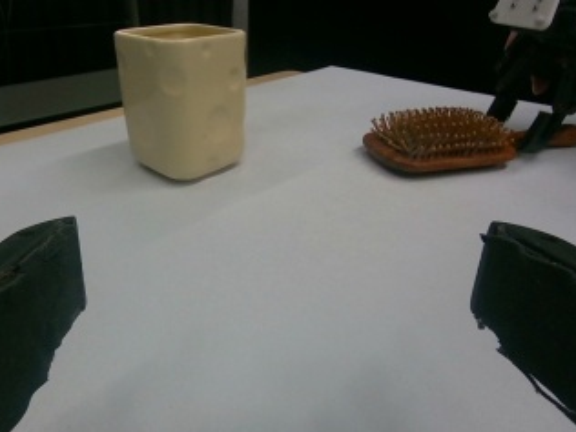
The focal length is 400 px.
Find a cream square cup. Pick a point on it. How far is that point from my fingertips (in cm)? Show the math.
Where the fingertips would meet: pixel (274, 245), depth ≈ 11.4 cm
Cream square cup: pixel (185, 101), depth ≈ 28.9 cm
Forward = object depth - fingertip depth = 28.9 - 11.4 = 17.5 cm
Right of the fingertips ≈ -5.0 cm
Down from the fingertips ≈ -9.4 cm
Total distance = √(forward² + right² + down²) = √(17.5² + (-5.0)² + (-9.4)²) = 20.5 cm
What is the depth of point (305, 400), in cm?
16.6
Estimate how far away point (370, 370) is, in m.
0.178
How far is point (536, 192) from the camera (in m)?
0.322
